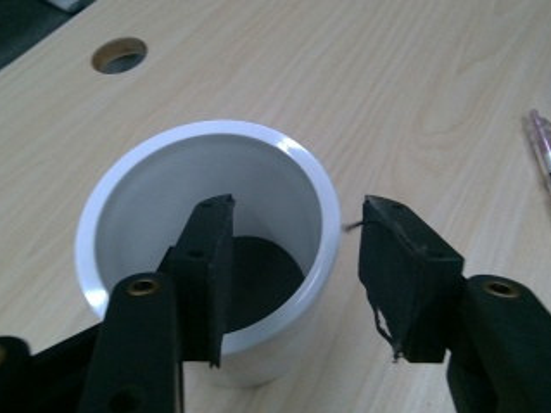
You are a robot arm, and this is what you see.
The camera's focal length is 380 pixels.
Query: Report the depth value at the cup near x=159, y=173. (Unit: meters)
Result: 0.154 meters
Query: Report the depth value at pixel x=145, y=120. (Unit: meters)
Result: 0.278 meters
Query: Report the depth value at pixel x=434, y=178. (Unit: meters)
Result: 0.240 meters
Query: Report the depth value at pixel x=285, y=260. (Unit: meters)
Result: 0.193 meters
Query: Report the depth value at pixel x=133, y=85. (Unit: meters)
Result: 0.300 meters
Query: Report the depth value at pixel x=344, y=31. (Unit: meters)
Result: 0.324 meters
